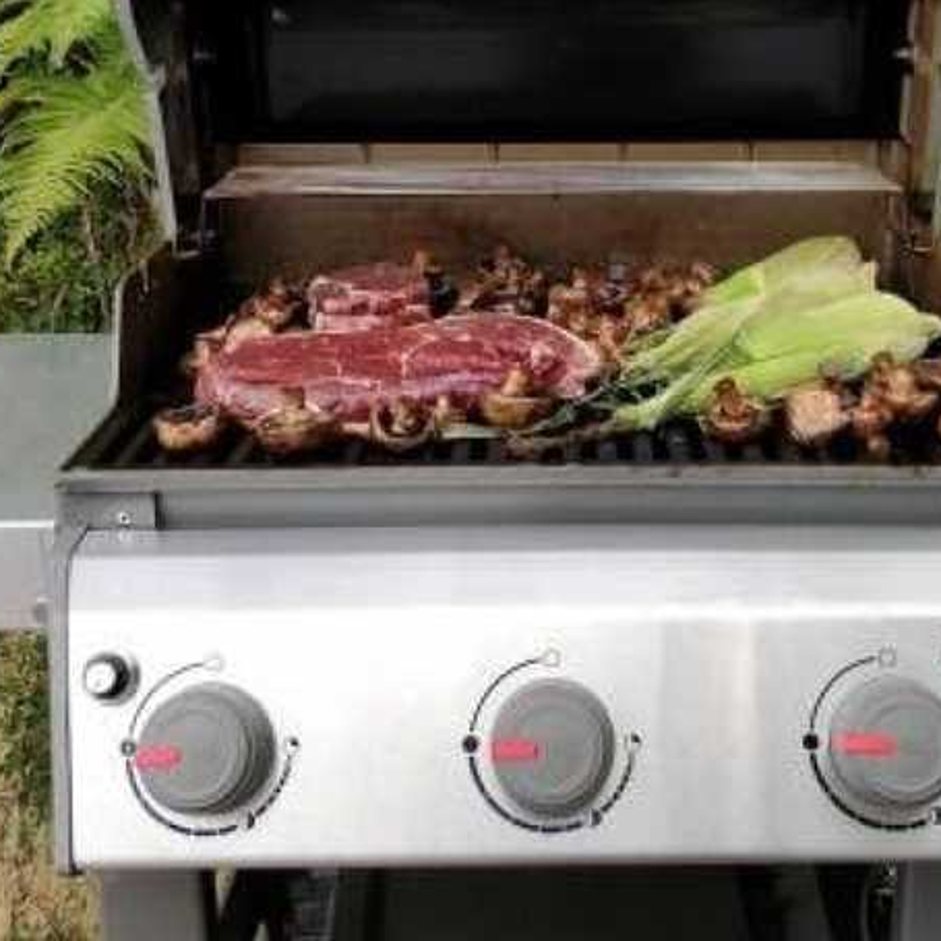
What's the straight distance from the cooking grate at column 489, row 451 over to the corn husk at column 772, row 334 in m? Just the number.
0.22
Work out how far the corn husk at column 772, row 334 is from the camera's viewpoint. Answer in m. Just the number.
1.35
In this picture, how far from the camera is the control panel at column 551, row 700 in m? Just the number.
1.10
